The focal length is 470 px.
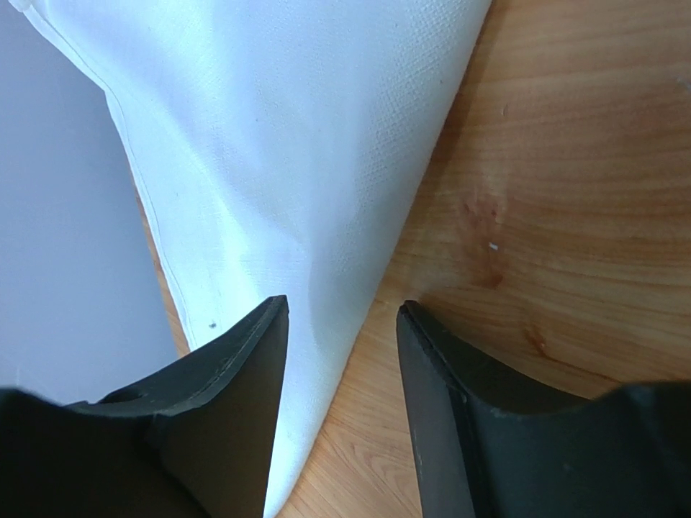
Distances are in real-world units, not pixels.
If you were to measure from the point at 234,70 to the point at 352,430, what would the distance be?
156 millimetres

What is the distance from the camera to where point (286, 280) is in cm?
20.1

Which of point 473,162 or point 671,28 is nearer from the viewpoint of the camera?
point 671,28

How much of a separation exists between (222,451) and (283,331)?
64 millimetres

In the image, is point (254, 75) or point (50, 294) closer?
point (254, 75)

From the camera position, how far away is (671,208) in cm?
8.2

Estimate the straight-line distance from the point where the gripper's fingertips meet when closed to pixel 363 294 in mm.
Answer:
14

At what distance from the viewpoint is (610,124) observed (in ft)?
0.282

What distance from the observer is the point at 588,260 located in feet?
0.317

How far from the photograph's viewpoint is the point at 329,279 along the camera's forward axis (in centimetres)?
17.4

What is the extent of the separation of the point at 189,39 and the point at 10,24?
0.251 metres

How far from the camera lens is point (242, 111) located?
185 millimetres

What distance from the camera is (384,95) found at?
0.126 metres

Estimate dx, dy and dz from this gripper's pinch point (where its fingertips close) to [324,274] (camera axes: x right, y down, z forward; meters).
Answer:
(-0.008, -0.011, 0.026)

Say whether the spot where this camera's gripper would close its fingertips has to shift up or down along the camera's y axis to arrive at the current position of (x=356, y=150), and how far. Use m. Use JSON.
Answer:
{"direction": "up", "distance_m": 0.050}

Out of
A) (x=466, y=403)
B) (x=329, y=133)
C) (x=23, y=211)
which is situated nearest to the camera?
(x=466, y=403)

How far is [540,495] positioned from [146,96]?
274 mm

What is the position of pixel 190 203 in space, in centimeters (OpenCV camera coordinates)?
(-8.8, -3.2, 26.2)

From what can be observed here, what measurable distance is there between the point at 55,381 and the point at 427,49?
1.456ft

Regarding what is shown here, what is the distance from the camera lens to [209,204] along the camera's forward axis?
23.9 centimetres

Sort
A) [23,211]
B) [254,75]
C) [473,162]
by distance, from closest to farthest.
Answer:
[473,162] < [254,75] < [23,211]

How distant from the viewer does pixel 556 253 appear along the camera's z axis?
10.2cm

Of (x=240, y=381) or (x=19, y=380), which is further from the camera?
(x=19, y=380)

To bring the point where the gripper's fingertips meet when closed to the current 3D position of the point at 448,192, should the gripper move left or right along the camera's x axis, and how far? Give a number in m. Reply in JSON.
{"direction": "right", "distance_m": 0.027}

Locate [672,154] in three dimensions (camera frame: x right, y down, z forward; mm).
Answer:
(57, -18, 80)

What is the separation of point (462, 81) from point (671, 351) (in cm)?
7.2

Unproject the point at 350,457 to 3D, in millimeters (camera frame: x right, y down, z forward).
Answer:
(2, 89, 208)
